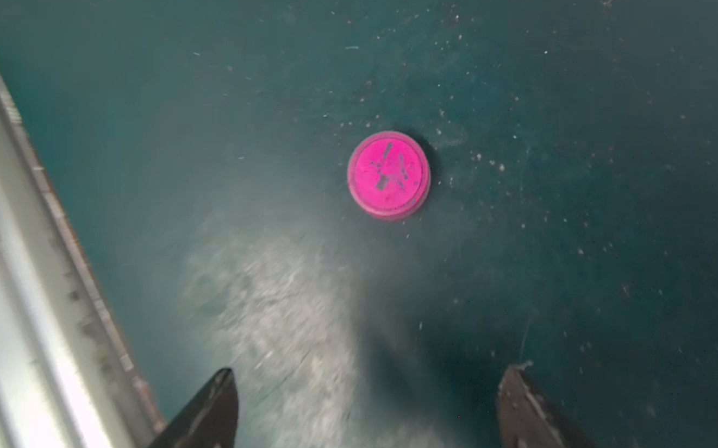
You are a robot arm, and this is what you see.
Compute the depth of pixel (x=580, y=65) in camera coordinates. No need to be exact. About 15 centimetres from the camera.
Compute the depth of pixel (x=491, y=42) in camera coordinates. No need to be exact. About 15 centimetres from the camera.
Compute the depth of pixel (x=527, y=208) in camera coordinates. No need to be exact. About 14 centimetres from the camera.
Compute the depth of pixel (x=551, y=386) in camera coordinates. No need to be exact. About 14 centimetres from the camera.
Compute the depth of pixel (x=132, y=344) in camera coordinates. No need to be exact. About 17 centimetres from the camera.
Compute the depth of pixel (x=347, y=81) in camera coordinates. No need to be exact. About 16 centimetres from the camera.
